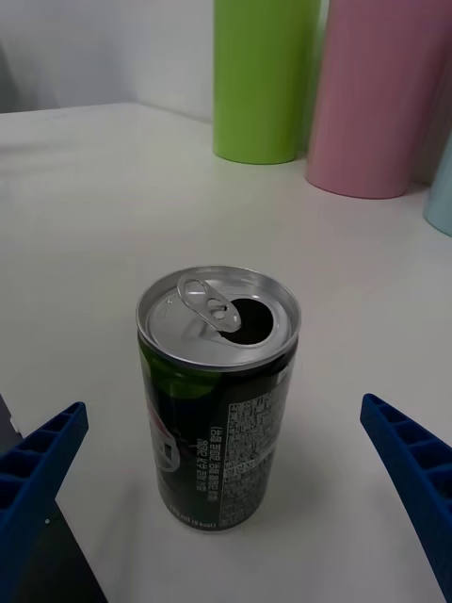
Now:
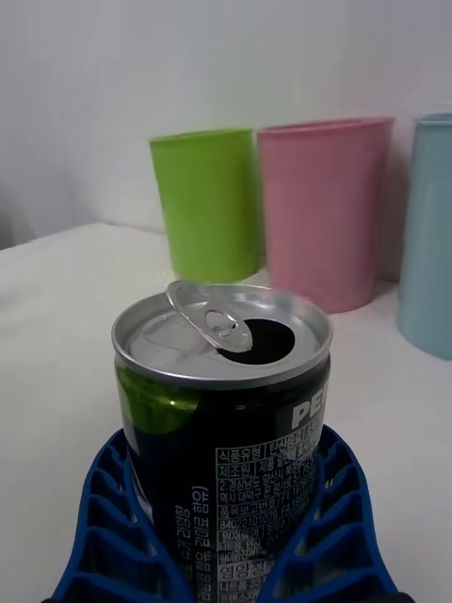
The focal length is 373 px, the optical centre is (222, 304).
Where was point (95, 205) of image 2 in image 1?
[135, 84]
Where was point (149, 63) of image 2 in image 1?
out of view
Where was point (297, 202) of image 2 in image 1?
[358, 68]
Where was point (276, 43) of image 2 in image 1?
out of view
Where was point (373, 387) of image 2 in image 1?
[396, 248]
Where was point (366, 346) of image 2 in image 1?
[393, 223]
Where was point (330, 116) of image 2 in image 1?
out of view
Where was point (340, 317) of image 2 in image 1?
[371, 202]
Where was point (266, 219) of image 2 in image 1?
[320, 90]
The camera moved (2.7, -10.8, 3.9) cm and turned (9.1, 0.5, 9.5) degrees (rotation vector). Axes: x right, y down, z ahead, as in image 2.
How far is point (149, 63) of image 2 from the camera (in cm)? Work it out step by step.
In image 1: out of view, so can't triangulate
Depth by eye: about 66.7 cm
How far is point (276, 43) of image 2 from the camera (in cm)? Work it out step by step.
In image 1: out of view, so can't triangulate
Depth by eye: about 51.1 cm
